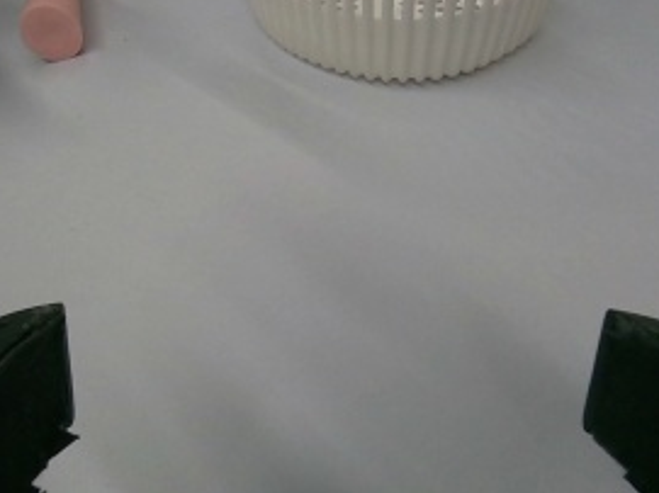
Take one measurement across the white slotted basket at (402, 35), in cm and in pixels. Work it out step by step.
True span ≈ 11.6 cm
Edges: (271, 36), (531, 36)
Span in pixels = 531 − 271 = 260 px
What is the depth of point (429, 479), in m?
0.14
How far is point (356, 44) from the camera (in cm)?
22.3
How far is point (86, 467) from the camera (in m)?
0.15
